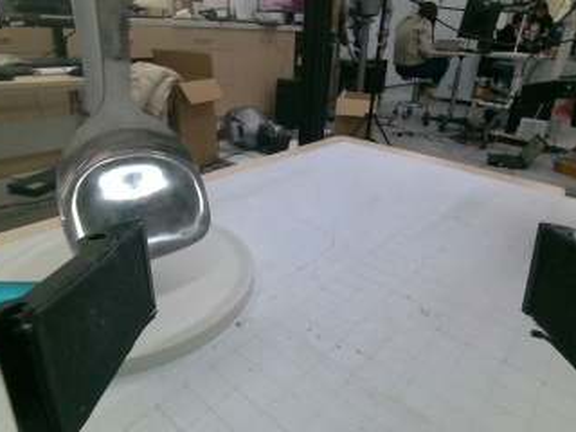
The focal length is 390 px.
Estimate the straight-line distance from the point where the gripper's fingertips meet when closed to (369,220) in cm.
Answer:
34.9

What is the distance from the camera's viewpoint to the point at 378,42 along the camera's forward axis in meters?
3.586

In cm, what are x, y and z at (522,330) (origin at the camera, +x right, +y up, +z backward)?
(17.9, -8.7, -29.0)

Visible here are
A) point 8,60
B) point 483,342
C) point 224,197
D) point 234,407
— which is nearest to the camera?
point 234,407

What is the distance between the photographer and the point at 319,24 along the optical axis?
4.700 ft

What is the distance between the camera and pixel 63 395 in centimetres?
5.9

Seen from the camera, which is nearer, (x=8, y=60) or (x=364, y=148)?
(x=364, y=148)

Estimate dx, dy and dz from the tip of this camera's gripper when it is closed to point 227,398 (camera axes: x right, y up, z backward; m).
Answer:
(-0.049, -0.102, -0.120)

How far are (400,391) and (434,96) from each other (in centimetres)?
450.1

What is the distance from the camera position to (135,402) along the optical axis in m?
0.230

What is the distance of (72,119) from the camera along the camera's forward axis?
5.993ft

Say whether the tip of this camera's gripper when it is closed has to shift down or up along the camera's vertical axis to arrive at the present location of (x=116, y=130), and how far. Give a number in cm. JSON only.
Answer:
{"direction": "up", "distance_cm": 6.4}

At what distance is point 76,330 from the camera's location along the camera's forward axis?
6.4 cm

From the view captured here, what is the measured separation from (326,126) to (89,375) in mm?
3533

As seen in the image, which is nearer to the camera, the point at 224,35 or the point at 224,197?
the point at 224,197

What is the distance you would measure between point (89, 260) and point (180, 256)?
0.944ft

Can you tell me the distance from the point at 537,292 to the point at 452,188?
19.88 inches

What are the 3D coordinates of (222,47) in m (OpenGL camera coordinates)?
(-0.508, 1.309, -3.042)

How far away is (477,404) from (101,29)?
330 mm

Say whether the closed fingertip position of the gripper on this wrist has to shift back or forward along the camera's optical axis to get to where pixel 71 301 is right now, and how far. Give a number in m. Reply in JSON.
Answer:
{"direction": "back", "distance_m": 0.050}

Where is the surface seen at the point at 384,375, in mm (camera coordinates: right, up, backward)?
(62, -103, -250)

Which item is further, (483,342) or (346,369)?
(483,342)

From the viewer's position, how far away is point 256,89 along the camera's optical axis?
3.409 meters

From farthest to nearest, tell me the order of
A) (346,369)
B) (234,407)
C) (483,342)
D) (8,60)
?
(8,60)
(483,342)
(346,369)
(234,407)

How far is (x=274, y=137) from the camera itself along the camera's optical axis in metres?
2.599

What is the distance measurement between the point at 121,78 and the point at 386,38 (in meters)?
4.007

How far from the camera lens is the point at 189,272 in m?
0.332
